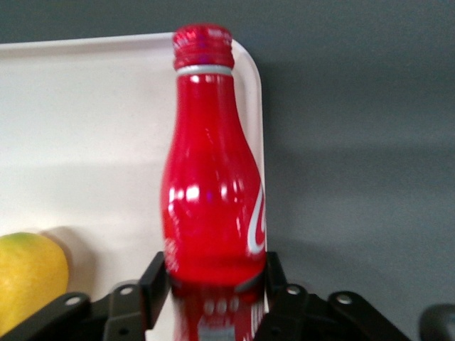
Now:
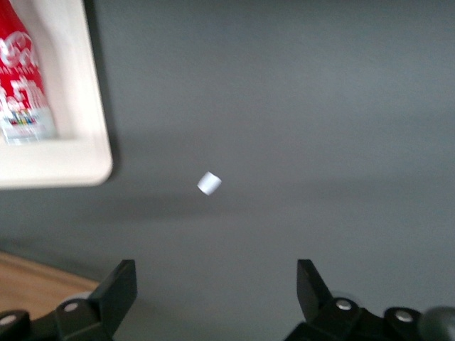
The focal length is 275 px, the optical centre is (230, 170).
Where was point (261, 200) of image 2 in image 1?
out of view
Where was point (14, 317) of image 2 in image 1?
on the gripper
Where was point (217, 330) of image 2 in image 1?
out of view
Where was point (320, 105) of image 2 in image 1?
out of view
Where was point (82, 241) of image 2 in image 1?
out of view
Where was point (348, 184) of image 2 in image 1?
out of view
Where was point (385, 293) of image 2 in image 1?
out of view
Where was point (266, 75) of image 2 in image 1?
out of view
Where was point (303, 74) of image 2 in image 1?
out of view
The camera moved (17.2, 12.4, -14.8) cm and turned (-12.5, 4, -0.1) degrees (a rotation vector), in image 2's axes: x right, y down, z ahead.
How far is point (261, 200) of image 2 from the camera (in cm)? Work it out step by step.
Same point in image 1: out of view, so can't triangulate
Depth ~ 39.5 cm
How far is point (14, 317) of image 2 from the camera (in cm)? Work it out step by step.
Same point in image 1: it moves with the camera, so can't triangulate
Depth ~ 9.1 cm
